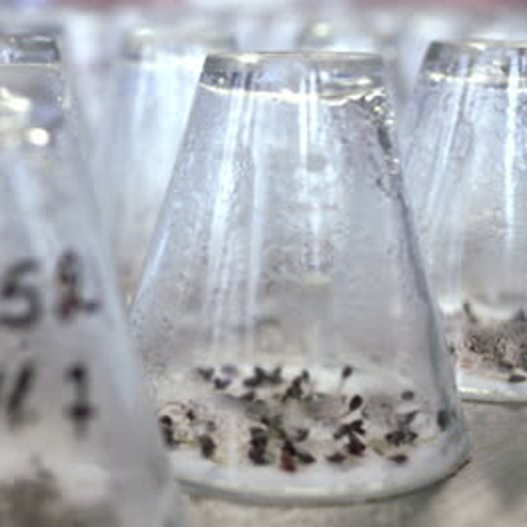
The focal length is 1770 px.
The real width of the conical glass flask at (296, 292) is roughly 66mm.
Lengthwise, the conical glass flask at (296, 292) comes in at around 100mm.
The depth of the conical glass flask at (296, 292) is 395mm.
